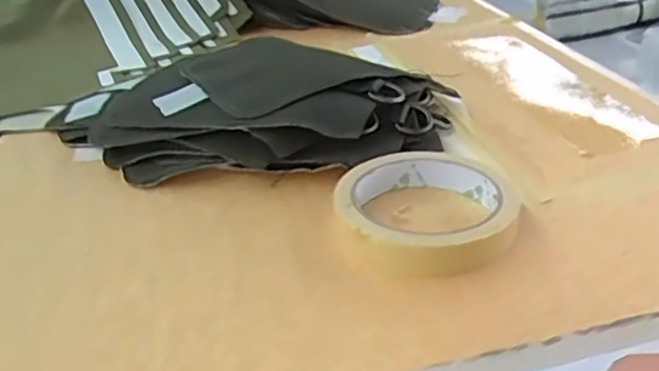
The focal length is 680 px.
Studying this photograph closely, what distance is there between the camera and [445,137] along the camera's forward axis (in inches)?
18.27

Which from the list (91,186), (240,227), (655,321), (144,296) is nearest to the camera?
(655,321)

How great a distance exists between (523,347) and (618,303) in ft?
0.180

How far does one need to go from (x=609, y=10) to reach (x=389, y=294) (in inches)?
98.90

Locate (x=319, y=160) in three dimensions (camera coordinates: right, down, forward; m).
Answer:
(-0.006, -0.015, 0.406)

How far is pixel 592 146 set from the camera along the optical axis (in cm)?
44.0

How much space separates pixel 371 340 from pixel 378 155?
13.5cm

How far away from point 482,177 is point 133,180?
21.3 cm

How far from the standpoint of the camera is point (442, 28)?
2.234ft

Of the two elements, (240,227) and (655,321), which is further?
(240,227)

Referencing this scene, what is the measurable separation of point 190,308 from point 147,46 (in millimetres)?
398

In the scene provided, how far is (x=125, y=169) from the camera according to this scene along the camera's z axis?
0.429 metres

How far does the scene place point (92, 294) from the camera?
1.088 feet

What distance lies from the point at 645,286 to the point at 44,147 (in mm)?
386

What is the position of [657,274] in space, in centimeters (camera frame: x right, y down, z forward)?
(15.6, 4.2, 32.3)

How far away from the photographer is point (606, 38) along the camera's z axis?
240.9cm

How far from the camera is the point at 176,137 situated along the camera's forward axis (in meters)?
0.428

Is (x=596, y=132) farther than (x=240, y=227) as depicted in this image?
Yes

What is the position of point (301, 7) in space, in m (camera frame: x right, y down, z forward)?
(-0.029, -0.182, 0.694)

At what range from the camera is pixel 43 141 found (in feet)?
1.559

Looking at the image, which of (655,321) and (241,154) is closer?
(655,321)

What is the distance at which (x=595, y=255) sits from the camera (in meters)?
0.341

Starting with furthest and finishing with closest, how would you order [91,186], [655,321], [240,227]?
[91,186]
[240,227]
[655,321]
